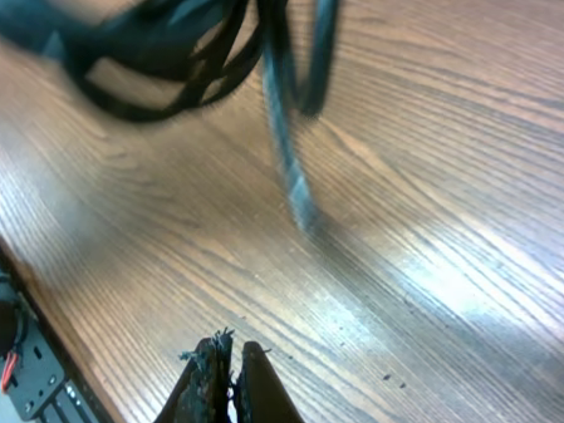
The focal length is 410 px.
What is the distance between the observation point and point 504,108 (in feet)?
1.22

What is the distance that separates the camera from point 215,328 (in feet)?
1.28

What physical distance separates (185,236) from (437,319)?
0.25m

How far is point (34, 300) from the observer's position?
0.46 m

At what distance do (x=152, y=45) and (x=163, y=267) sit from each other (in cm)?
37.5

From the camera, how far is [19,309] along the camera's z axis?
0.42m

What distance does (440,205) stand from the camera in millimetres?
365

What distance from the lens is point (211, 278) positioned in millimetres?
404

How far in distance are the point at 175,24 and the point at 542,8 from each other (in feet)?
1.40

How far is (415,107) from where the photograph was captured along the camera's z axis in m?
0.39

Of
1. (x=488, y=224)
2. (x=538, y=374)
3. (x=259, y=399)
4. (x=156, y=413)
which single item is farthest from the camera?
(x=156, y=413)

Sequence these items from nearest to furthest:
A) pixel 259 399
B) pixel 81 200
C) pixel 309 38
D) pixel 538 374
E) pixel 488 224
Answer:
pixel 259 399, pixel 538 374, pixel 488 224, pixel 309 38, pixel 81 200

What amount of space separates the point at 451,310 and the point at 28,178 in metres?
0.52

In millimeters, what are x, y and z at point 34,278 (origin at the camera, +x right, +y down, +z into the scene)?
(-301, 81, 465)

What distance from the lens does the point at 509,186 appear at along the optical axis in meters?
0.35

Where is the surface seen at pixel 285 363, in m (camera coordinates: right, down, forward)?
(0.002, 0.135, 0.363)

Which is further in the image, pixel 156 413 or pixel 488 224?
pixel 156 413

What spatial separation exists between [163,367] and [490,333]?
0.951ft

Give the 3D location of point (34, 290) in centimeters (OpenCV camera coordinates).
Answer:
(-29.9, 9.6, 46.2)

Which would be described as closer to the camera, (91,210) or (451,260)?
(451,260)

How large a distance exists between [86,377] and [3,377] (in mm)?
92

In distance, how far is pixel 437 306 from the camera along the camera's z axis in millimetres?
344
